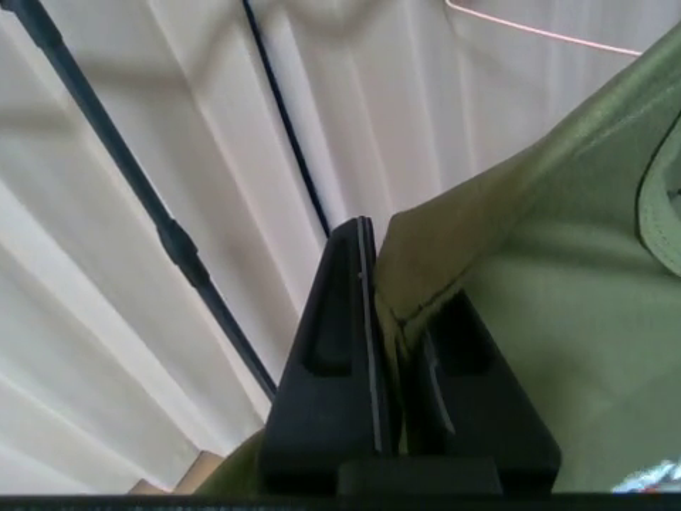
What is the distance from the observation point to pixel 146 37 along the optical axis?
0.576 meters

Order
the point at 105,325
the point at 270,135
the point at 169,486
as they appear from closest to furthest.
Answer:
the point at 270,135, the point at 105,325, the point at 169,486

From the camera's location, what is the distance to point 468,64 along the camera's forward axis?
690 millimetres

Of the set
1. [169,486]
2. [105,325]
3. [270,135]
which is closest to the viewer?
[270,135]

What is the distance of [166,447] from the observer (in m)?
1.157

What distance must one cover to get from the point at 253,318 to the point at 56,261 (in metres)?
0.352

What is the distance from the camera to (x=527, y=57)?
69.4 centimetres

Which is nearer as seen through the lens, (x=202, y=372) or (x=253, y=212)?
(x=253, y=212)

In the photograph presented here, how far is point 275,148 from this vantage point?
2.292ft

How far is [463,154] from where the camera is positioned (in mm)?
786

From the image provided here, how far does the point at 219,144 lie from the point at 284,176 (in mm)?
111

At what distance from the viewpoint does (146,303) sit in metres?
0.854

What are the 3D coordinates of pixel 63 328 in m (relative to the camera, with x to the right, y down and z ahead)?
(-0.519, 0.136, 0.861)

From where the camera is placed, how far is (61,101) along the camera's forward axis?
614 mm

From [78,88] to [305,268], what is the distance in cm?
50.9

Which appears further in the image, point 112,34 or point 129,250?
point 129,250

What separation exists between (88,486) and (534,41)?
1.398 meters

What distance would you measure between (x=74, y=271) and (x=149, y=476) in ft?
2.194

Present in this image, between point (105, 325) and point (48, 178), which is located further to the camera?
point (105, 325)

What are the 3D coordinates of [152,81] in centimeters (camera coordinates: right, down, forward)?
(-24.6, -22.7, 60.4)

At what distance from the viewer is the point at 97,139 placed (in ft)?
2.186

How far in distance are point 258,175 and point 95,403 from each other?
639 mm

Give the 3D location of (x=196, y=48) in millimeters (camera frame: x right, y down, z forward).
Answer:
(-191, -272, 609)
